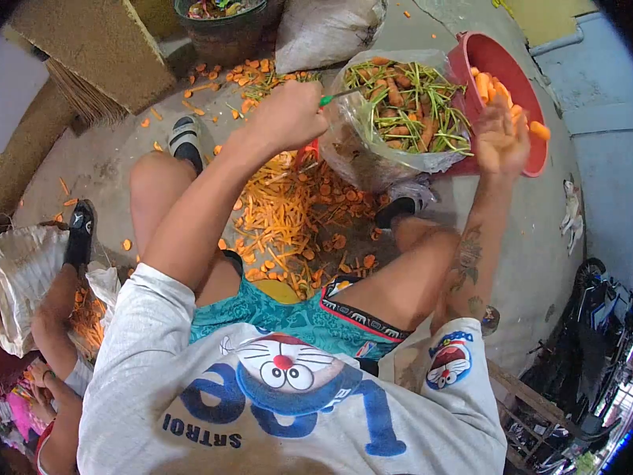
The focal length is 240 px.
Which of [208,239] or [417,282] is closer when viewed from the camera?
[208,239]

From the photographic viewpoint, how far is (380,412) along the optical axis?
0.206m

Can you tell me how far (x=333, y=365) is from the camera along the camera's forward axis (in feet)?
0.887

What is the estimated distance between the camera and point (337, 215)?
2.826 feet

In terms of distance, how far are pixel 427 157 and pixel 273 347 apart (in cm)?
46.5

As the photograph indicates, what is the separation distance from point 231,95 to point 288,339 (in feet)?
2.735

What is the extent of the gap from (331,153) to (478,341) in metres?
0.564

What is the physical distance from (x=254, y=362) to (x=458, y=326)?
291 millimetres

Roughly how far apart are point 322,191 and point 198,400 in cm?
75.9

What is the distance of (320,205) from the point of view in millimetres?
853

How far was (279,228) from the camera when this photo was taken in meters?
0.826

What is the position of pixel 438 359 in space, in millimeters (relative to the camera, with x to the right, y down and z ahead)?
(171, 168, 275)

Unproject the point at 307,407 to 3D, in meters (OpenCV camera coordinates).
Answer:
(-0.008, 0.183, 0.216)

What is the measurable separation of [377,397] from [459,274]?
22.2cm

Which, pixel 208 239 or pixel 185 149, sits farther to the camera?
pixel 185 149

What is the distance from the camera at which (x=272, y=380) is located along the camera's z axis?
9.36 inches

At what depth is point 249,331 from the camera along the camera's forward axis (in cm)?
37.2

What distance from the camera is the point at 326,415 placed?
0.209 metres

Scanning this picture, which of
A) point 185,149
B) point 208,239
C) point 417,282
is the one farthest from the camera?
point 185,149

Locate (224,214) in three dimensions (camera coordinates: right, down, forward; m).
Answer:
(-0.105, -0.027, 0.265)

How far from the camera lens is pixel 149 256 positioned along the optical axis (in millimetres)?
246

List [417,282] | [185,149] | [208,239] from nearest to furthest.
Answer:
[208,239], [417,282], [185,149]
